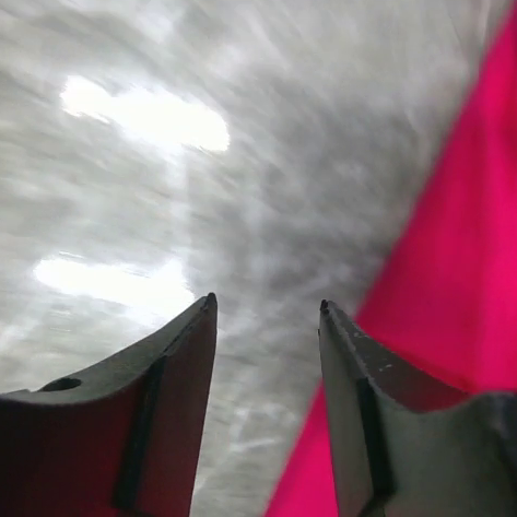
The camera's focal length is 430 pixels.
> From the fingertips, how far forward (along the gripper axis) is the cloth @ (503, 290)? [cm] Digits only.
3.9
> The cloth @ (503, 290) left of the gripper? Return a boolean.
False
